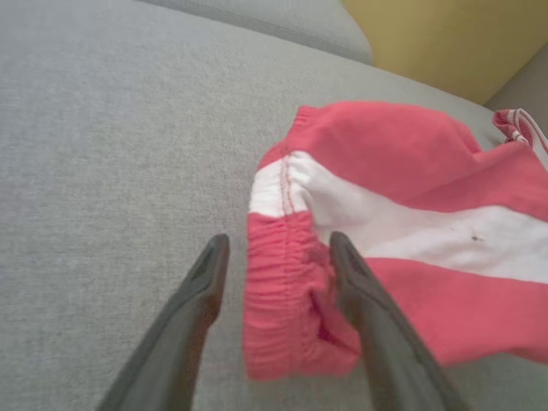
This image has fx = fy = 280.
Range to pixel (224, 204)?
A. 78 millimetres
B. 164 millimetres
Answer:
B.
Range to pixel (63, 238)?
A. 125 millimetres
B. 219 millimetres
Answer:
A.
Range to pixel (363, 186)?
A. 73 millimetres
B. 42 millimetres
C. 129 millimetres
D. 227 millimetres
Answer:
C.
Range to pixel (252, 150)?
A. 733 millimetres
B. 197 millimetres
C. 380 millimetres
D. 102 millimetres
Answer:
B.
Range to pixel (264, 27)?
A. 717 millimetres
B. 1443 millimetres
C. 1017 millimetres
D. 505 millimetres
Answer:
D.
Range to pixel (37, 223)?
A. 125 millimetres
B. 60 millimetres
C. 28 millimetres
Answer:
A.
